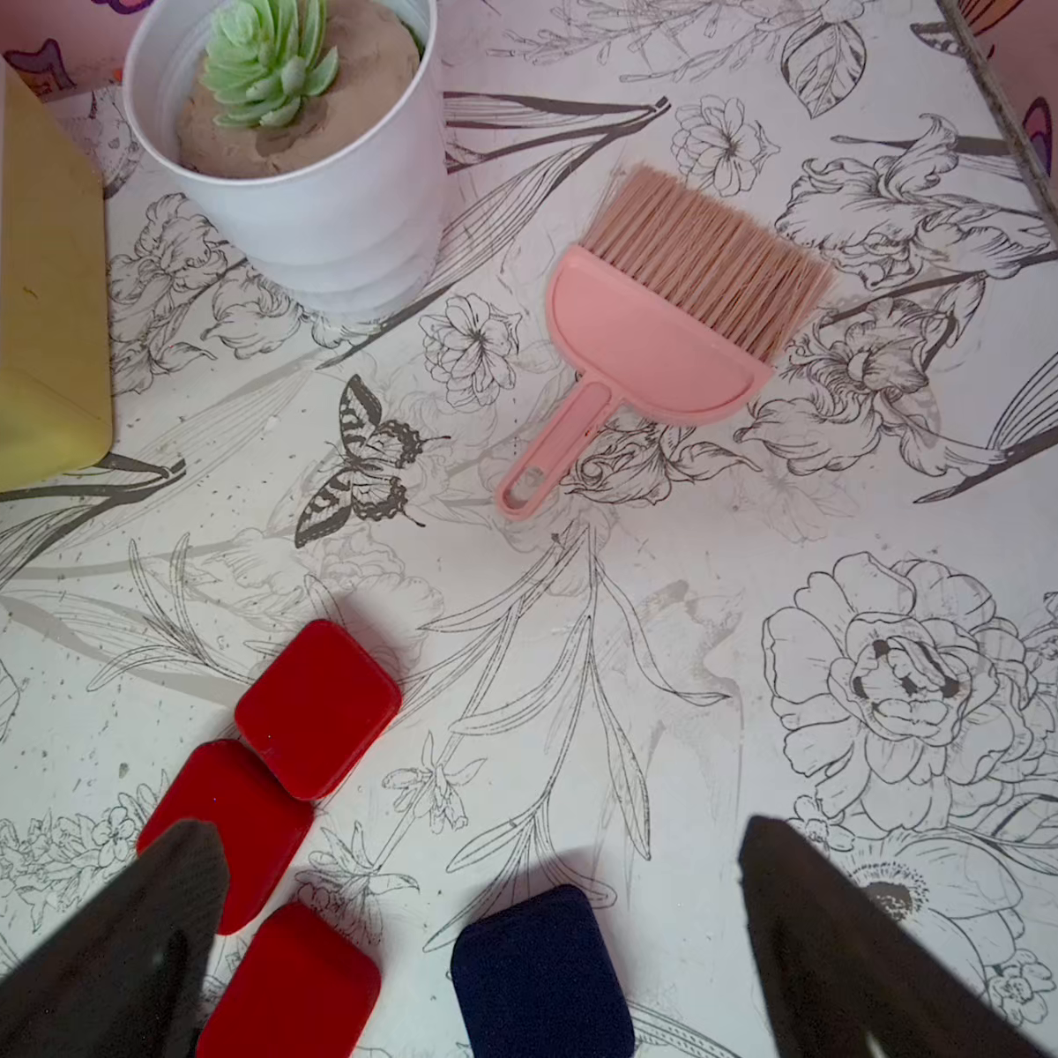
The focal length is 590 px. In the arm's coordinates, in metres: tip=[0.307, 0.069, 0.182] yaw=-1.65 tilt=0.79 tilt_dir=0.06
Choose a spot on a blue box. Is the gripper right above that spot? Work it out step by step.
Blue box: pixel (529, 971)
Where the gripper would land: (535, 778)
Offset right in the picture: about -0.002 m
Offset up in the picture: about -0.061 m
Picture right, in the arm's axes = (cos(yaw), sin(yaw)) = (cos(-1.65), sin(-1.65)) = (-0.079, -0.997)
Picture up, in the arm's axes = (-sin(yaw), cos(yaw)) = (0.997, -0.079)
Move = offset right * picture right + offset up * picture up = -0.002 * (-0.079, -0.997) + (-0.061) * (0.997, -0.079) = (-0.061, 0.007) m
New position = tip + move = (0.307, 0.069) + (-0.061, 0.007) = (0.246, 0.076) m
Length of the move = sqrt((-0.061)^2 + 0.007^2) = 0.061 m
Lined up (within 0.02 m)? 0.061 >= 0.02, so no
